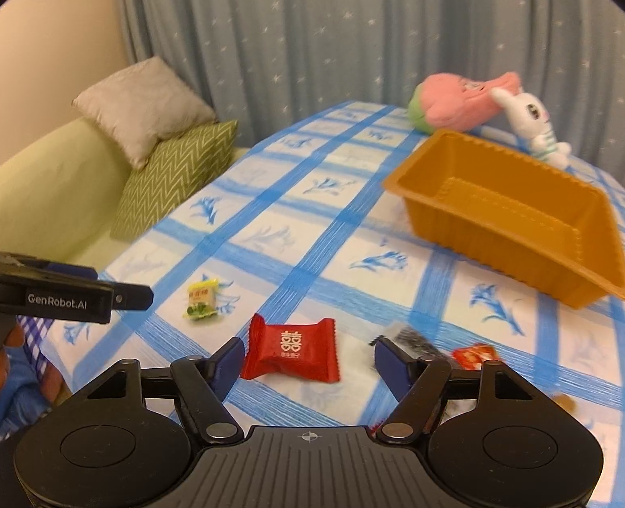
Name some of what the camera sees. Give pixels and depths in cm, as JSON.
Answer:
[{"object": "small red snack", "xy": [475, 356], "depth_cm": 17.8}, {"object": "dark grey packet", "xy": [410, 339], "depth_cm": 19.6}, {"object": "blue-checked tablecloth", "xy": [350, 255], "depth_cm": 29.3}, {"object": "red candy packet", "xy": [292, 349], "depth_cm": 19.3}, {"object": "orange plastic tray", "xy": [430, 231], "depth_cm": 28.9}]

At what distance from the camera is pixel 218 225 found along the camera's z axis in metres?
0.345

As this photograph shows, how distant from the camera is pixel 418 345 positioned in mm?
191

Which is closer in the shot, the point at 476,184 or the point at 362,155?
the point at 476,184

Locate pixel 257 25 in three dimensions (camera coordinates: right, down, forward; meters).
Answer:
(-0.175, -0.748, 0.754)

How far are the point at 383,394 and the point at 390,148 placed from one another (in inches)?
16.47

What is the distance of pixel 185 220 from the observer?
36.0 centimetres

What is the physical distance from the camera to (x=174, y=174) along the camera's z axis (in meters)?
0.803

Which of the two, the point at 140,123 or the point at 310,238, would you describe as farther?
the point at 140,123

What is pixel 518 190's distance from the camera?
1.110ft

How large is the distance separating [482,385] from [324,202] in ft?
1.045

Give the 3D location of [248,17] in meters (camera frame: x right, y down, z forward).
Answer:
(-0.210, -0.805, 0.764)

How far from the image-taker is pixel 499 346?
20.2cm

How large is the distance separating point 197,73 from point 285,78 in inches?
17.92

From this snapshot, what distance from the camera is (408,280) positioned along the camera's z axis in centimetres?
26.5

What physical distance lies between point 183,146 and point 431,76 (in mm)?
716

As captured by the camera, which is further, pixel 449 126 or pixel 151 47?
pixel 151 47

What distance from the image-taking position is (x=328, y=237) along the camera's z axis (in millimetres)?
317
